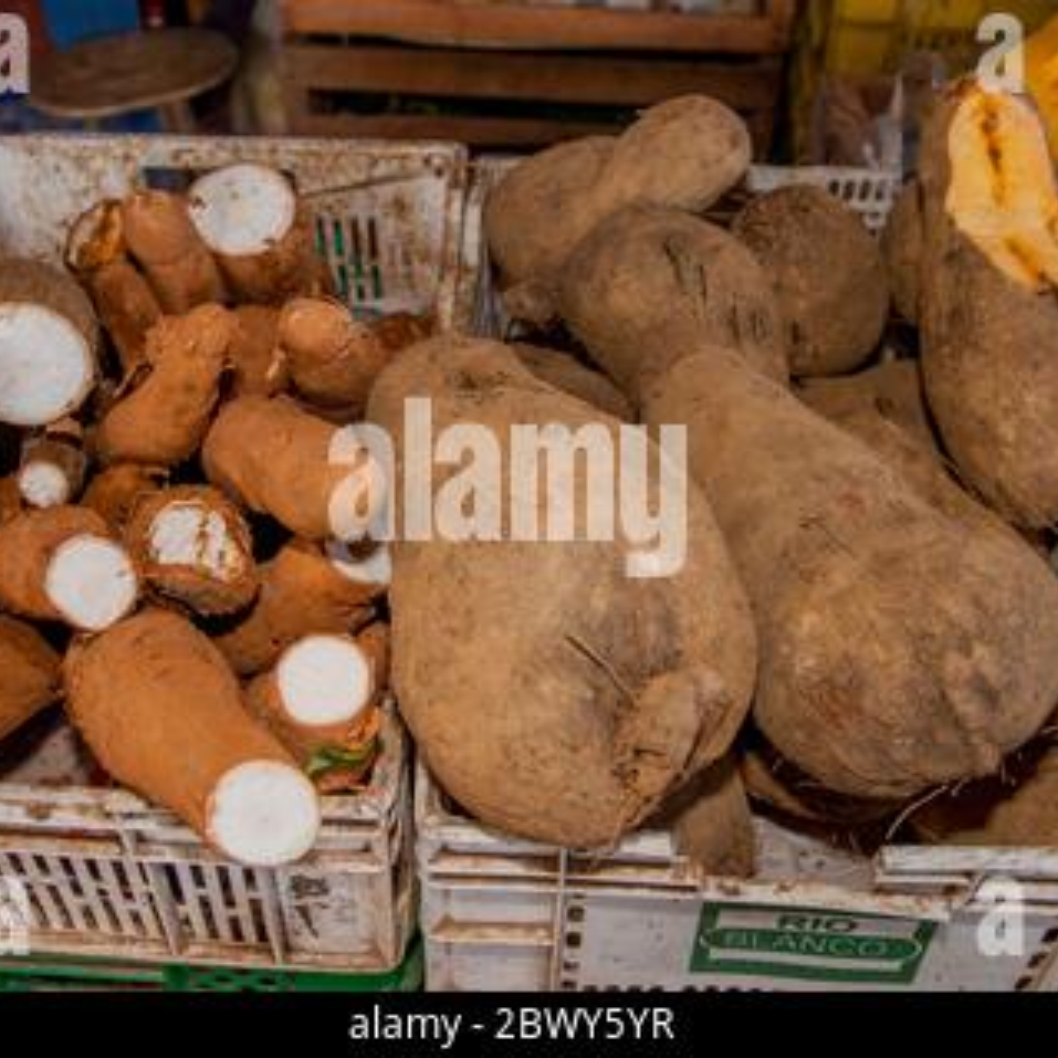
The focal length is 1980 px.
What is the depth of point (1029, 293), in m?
1.17
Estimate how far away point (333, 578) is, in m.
1.12
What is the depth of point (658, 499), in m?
1.07
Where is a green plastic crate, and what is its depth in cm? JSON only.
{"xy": [61, 976], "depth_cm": 122.2}
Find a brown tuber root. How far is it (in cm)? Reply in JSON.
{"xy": [190, 737], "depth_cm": 105.4}
